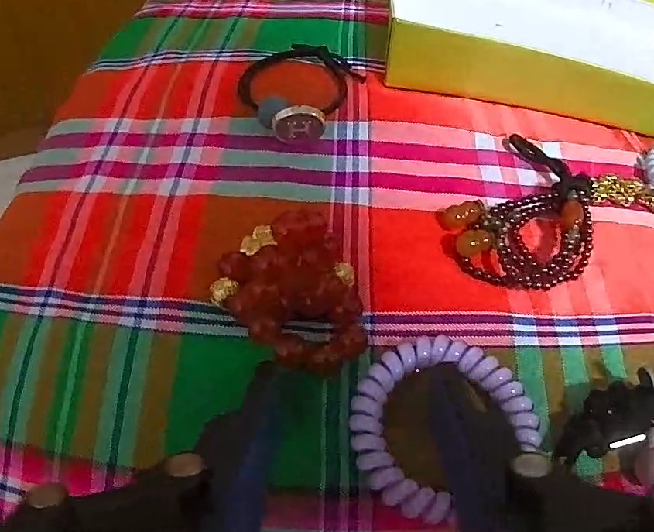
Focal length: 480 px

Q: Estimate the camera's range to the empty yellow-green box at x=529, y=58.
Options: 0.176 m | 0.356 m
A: 0.176 m
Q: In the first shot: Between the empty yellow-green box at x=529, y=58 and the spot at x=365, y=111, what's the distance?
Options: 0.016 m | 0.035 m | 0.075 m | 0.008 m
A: 0.075 m
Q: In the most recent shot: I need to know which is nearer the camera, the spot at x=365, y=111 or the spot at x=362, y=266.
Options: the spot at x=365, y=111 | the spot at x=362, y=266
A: the spot at x=362, y=266
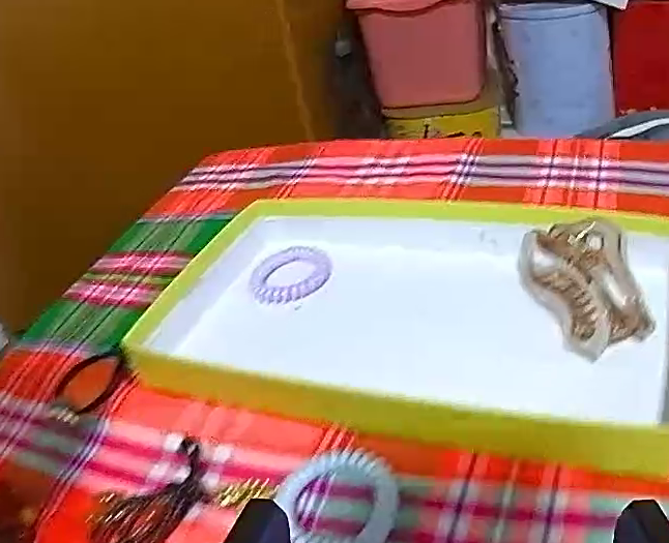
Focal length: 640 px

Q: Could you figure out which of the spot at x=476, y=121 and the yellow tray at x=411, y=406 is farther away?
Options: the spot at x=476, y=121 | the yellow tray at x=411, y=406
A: the spot at x=476, y=121
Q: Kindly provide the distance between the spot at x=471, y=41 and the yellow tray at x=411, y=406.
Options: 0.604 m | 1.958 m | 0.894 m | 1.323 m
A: 0.894 m
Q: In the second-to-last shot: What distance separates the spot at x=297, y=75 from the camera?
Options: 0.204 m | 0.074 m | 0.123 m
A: 0.204 m
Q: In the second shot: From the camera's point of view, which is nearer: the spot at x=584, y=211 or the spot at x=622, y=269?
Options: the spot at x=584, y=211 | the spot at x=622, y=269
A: the spot at x=622, y=269
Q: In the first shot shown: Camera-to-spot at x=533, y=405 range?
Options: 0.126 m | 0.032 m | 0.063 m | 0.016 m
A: 0.126 m
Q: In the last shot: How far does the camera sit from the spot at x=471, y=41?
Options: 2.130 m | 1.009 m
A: 1.009 m
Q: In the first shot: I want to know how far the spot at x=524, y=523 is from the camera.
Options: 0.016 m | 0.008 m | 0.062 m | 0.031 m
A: 0.062 m
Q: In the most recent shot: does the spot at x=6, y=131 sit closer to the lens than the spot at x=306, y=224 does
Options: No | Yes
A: No
